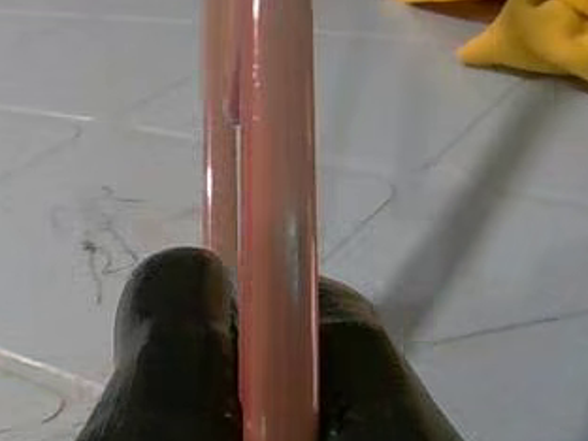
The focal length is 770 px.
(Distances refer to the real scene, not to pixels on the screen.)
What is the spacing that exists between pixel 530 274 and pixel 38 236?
133 millimetres

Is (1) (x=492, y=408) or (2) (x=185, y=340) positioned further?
(1) (x=492, y=408)

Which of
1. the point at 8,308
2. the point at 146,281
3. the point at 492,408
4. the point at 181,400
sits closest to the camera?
the point at 181,400

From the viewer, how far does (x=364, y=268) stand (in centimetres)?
19.5

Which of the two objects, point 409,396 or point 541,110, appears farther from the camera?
point 541,110

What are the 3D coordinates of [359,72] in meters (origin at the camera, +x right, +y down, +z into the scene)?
(0.024, -0.057, 0.304)

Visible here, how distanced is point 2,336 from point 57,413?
33mm

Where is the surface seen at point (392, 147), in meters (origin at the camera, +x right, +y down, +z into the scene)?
(0.031, -0.023, 0.248)

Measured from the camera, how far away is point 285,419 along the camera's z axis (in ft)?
0.201

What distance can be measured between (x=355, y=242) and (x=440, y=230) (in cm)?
2.2

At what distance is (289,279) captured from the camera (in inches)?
2.47

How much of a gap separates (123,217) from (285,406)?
0.168 m

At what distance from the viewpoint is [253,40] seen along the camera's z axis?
0.067 meters

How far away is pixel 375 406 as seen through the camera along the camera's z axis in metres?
0.064

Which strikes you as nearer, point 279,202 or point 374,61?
point 279,202

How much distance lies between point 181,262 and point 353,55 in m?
0.246

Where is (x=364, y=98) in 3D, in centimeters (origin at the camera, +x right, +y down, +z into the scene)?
(2.5, -4.3, 28.1)

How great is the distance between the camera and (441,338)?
172mm

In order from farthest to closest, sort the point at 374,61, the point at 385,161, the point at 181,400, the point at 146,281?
1. the point at 374,61
2. the point at 385,161
3. the point at 146,281
4. the point at 181,400

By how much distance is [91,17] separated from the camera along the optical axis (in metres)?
0.397

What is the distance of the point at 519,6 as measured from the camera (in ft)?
0.938

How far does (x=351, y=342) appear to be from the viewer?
0.072 metres

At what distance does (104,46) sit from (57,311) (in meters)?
0.202
